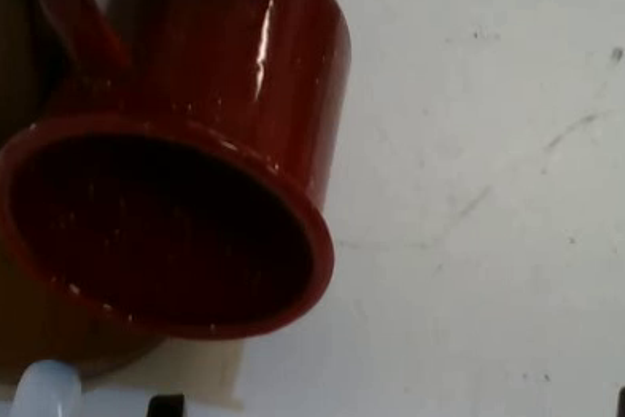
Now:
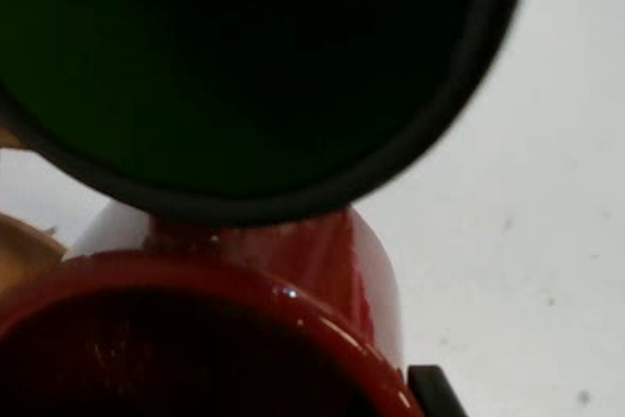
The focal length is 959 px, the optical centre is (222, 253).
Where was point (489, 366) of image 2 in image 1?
[522, 47]
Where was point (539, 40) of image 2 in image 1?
out of view
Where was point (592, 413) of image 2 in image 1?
out of view
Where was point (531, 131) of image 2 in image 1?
out of view
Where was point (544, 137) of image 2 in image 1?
out of view
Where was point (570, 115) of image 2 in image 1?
out of view
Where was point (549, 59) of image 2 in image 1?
out of view
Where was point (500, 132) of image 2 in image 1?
out of view
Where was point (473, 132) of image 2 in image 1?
out of view
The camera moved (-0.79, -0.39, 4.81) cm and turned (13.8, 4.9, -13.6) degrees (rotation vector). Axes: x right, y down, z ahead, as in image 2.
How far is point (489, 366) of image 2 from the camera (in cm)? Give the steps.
Same point in image 1: (522, 47)
Lens distortion: small
Corrected for the turn = (522, 47) rotated by (-13.8, -4.9, 13.6) degrees = (443, 345)
Shift in x = 443 - 489 = -46 px
Pixels from centre = 443 - 222 = 221 px
Depth = (focal length * move right - pixels from centre * move ahead) / shift = (959 * (-0.79) - 221 * 4.81) / (-46) = (-757.61 - 1063.01) / (-46) = -1820.62 / (-46) = 39.6 cm
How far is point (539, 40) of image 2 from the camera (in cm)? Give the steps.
Same point in image 1: out of view, so can't triangulate
Estimated depth: about 56.2 cm
